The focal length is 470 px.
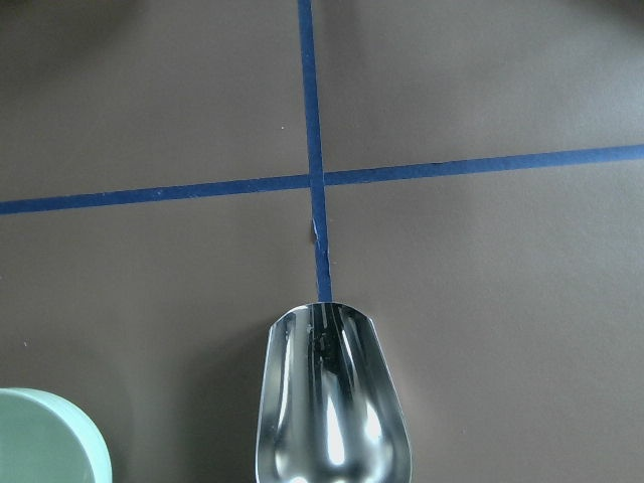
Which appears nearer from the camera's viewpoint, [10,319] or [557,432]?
[557,432]

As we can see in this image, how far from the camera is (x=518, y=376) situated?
0.33 meters

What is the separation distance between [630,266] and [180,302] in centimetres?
32.6

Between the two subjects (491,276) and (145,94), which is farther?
(145,94)

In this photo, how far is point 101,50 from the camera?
1.189ft

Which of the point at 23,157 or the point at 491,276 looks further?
the point at 23,157

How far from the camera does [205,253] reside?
34.7 centimetres

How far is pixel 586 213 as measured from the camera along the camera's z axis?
0.33 meters

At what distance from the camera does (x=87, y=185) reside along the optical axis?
0.36 m

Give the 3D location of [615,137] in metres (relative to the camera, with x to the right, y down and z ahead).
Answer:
(0.211, -0.074, 0.336)

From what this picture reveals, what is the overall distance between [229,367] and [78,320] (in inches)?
4.73

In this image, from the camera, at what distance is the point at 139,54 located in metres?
0.36

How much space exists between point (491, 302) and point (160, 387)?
0.25 m

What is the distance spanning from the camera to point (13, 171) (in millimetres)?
360

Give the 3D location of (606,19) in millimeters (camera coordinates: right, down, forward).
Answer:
(209, -163, 342)

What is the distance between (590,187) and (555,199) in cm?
2.6

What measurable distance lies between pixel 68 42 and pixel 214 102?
5.03 inches

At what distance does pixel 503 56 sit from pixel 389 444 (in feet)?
0.94

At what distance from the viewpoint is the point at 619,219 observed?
33.2 centimetres

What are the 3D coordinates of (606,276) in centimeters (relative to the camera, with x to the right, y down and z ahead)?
(20.1, 2.6, 33.0)

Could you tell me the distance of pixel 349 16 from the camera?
35.3cm
